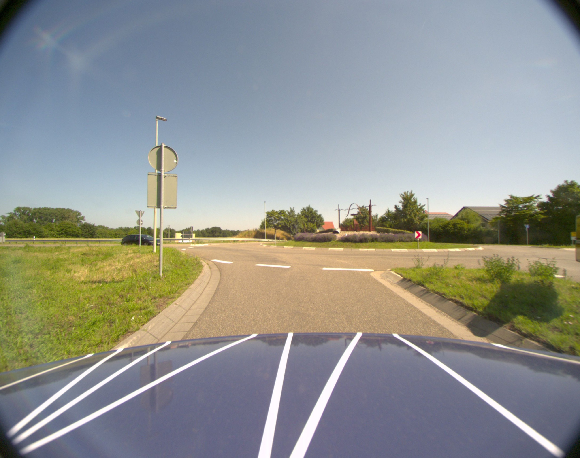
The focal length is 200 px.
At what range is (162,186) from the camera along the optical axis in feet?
18.5

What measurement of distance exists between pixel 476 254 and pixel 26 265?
25.3m

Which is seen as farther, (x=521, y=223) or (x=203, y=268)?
(x=521, y=223)

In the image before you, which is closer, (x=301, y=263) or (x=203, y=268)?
(x=203, y=268)

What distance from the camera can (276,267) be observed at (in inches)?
343

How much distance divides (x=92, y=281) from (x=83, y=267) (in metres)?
5.48

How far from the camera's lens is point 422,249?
622 inches

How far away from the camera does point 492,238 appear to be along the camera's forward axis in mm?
33729

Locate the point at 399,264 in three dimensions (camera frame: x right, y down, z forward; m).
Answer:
(4.64, 1.44, 8.71)

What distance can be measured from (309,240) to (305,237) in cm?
99

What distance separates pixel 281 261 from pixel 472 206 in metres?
56.9

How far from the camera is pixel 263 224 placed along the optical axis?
66704mm

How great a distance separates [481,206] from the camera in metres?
47.2

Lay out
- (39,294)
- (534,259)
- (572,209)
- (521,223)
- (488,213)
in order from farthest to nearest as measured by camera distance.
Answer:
(488,213) > (521,223) > (572,209) > (534,259) > (39,294)

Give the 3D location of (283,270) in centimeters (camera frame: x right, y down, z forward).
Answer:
(-31, 153, 804)

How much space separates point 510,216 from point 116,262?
4744cm

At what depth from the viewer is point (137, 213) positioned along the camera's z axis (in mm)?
18314

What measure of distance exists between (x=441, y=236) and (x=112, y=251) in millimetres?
50003

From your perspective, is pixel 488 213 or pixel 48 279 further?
pixel 488 213

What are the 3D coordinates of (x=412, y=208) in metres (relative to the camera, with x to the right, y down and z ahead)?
(24.87, -4.75, 41.67)

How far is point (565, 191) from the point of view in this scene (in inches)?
1143

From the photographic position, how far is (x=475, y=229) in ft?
115

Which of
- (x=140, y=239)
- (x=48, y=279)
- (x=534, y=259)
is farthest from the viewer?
(x=140, y=239)
